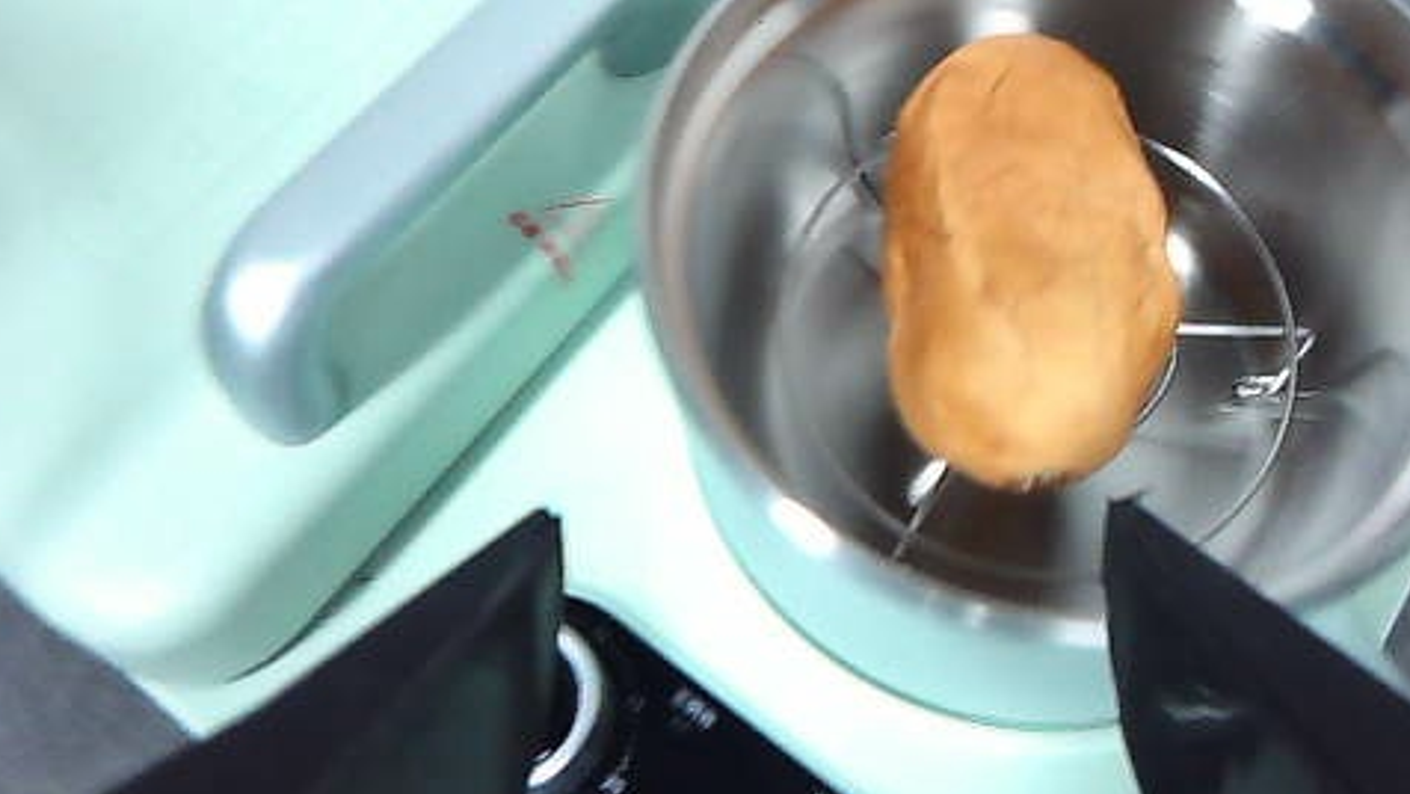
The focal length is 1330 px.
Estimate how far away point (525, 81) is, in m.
0.267
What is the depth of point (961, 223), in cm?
23.8
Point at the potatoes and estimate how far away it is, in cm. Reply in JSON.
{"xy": [1029, 256], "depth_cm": 23.4}
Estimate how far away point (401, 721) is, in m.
0.086
